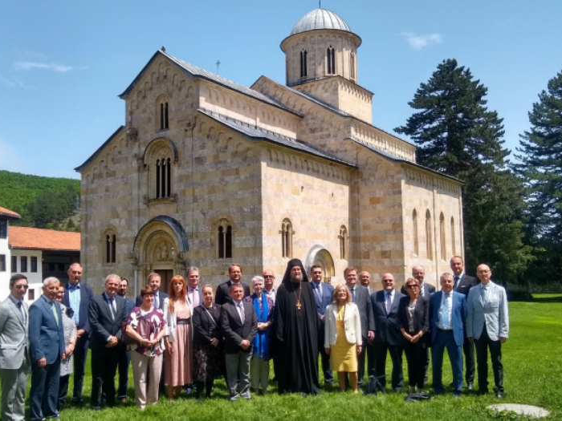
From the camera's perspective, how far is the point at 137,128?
21.0 meters

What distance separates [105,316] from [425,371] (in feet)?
16.8

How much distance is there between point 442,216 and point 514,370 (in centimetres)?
1565

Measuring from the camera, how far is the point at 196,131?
1945 cm

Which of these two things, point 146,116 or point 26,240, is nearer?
point 146,116

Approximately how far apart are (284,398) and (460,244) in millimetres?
20614

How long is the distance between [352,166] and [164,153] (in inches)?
290

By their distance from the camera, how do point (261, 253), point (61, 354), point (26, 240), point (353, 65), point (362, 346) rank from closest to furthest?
point (61, 354) < point (362, 346) < point (261, 253) < point (353, 65) < point (26, 240)

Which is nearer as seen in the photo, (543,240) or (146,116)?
(146,116)

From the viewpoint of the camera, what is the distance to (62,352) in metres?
7.49

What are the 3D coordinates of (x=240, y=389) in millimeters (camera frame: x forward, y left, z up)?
(8834, 639, -2813)

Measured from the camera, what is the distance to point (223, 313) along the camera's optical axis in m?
8.63

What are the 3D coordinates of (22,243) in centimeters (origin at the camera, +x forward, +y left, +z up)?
(3772, 1757, -224)

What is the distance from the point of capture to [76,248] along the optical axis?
133ft

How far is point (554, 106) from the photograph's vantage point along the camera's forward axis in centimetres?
4463

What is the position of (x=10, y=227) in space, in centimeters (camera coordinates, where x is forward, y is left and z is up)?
(4045, 1979, -123)

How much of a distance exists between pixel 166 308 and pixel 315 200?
12358 millimetres

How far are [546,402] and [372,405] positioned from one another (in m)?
2.51

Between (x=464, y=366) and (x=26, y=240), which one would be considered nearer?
(x=464, y=366)

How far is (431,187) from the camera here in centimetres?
2489

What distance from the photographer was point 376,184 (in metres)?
22.5

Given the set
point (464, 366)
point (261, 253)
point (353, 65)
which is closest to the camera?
point (464, 366)

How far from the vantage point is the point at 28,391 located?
387 inches
